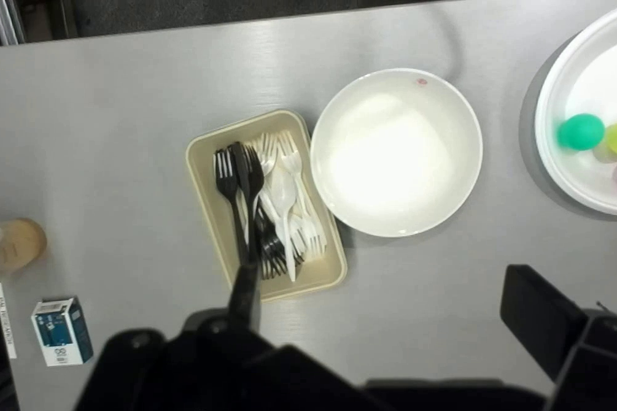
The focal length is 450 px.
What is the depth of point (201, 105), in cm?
57.6
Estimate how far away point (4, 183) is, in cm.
65.3
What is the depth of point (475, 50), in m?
0.507
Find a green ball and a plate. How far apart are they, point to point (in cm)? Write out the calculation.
Green ball: at (582, 132), depth ≈ 47.9 cm
Plate: at (603, 73), depth ≈ 48.8 cm
Offset in the image plane ≈ 7.2 cm
Depth offset = 48.8 - 47.9 = 0.9 cm
Straight-line distance = √(offset in the image plane² + depth offset²) = √(7.2² + 0.9²) = 7.3 cm
